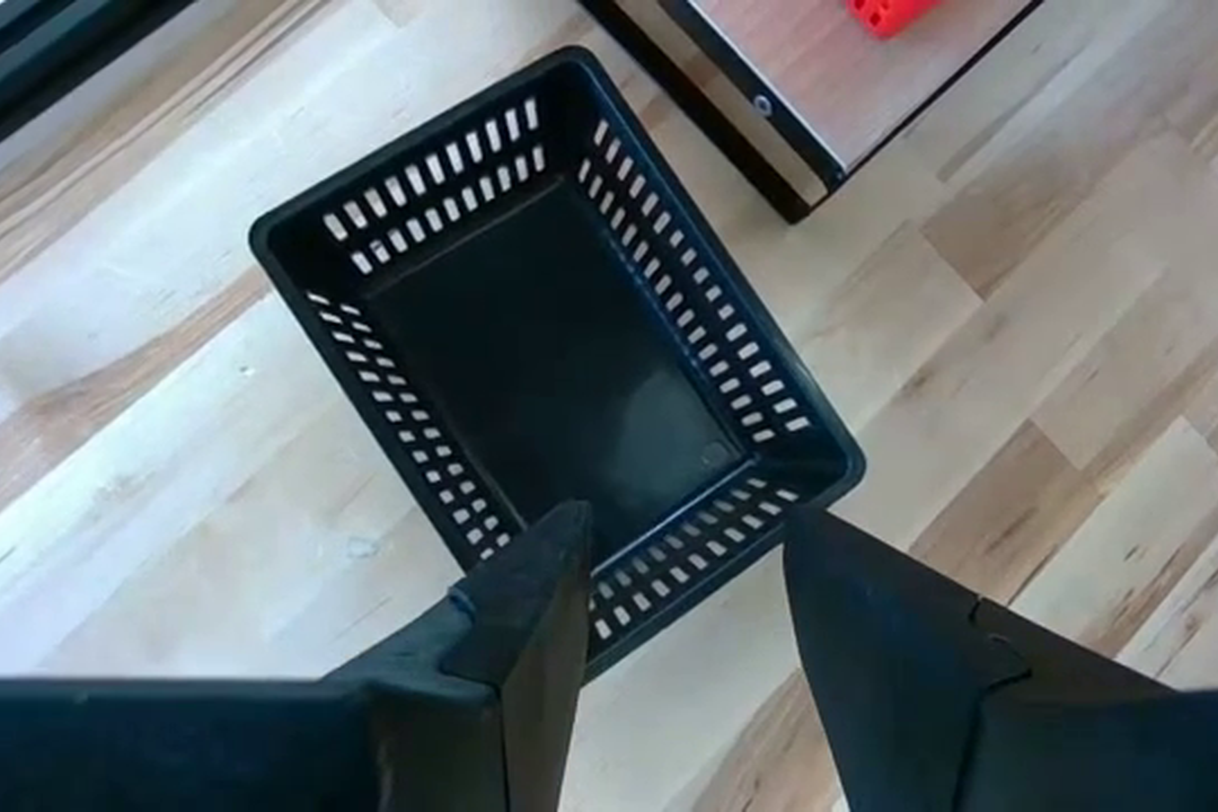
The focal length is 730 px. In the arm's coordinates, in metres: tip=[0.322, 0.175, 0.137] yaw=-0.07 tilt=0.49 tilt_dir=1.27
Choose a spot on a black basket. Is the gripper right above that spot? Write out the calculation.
Black basket: pixel (551, 339)
Spot straight below the gripper: (614, 523)
Gap right in the image ≈ -0.023 m
Gap up in the image ≈ 0.065 m
Image right, in the arm's axes = (cos(yaw), sin(yaw)) = (cos(-0.07), sin(-0.07)) = (0.998, -0.070)
Image up, in the arm's axes = (-sin(yaw), cos(yaw)) = (0.070, 0.998)
Move = gap right × image right + gap up × image up = -0.023 × (0.998, -0.070) + 0.065 × (0.070, 0.998) = (-0.018, 0.066) m
Target = tip + move = (0.322, 0.175) + (-0.018, 0.066) = (0.304, 0.241) m
Distance to move = √((-0.018)² + 0.066²) = 0.068 m
Lined up (within 0.02 m)? 0.068 ≥ 0.02, so no
